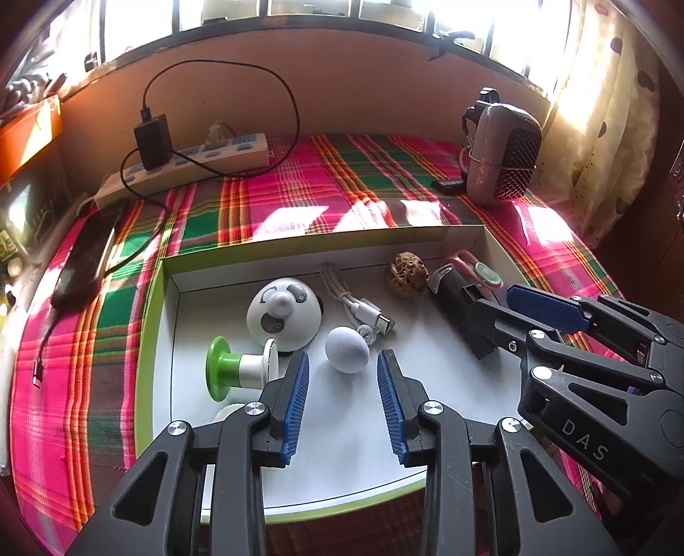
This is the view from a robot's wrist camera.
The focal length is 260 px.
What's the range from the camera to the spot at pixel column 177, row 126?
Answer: 29.6 centimeters.
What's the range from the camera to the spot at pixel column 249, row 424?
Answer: 7.0 centimeters.
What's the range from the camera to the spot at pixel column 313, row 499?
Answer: 9.7 centimeters.
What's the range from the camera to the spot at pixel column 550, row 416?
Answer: 5.7 centimeters.
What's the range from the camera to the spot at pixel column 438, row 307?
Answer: 17.5 centimeters.
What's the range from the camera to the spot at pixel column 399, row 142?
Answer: 39.5 centimeters.
